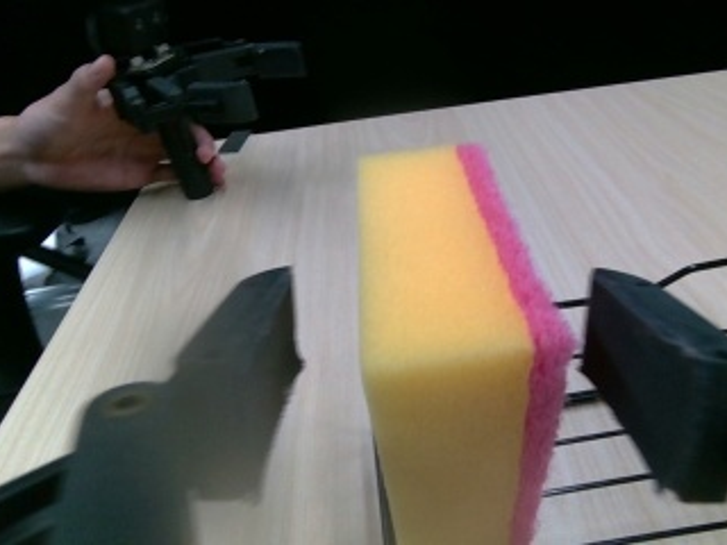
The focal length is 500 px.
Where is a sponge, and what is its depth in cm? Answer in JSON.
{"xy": [466, 332], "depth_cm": 7.2}
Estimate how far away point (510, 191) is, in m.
0.364
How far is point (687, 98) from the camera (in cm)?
45.0
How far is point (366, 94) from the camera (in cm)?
62.6
